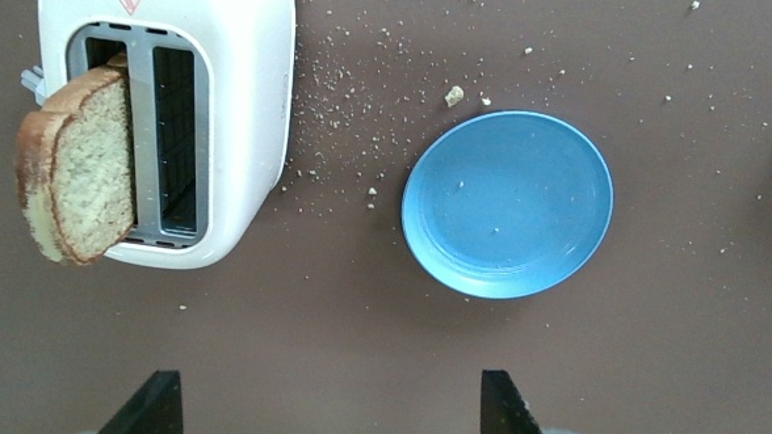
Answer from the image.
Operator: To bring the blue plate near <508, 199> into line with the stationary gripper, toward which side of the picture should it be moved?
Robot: Left.
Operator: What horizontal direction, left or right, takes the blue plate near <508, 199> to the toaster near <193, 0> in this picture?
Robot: Left.
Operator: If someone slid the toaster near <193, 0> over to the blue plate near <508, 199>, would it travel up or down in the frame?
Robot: Down.
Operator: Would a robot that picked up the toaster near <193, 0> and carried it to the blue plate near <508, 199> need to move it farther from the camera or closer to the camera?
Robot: Farther.
